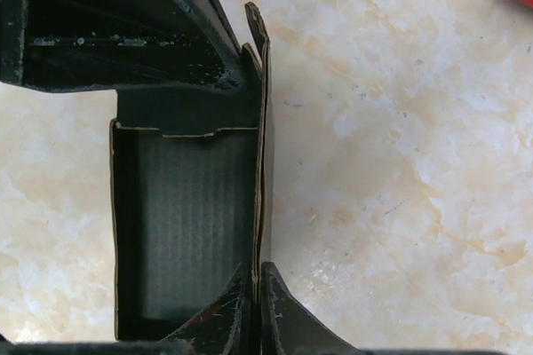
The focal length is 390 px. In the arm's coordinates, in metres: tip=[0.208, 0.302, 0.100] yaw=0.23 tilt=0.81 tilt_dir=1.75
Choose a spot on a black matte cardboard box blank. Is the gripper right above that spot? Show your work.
Black matte cardboard box blank: at (191, 132)
Where the gripper would land: (254, 240)
Offset right in the picture ≈ -0.036 m
Offset up in the picture ≈ 0.062 m
Picture right, in the arm's axes = (cos(yaw), sin(yaw)) = (cos(0.23), sin(0.23)) = (0.974, 0.228)
Picture up, in the arm's axes = (-sin(yaw), cos(yaw)) = (-0.228, 0.974)
Move = offset right * picture right + offset up * picture up = -0.036 * (0.974, 0.228) + 0.062 * (-0.228, 0.974) = (-0.049, 0.052) m
Goal = tip + move = (0.208, 0.302) + (-0.049, 0.052) = (0.159, 0.354) m
Distance to move = sqrt((-0.049)^2 + 0.052^2) = 0.071 m
Lined up (within 0.02 m)? 0.071 >= 0.02, so no
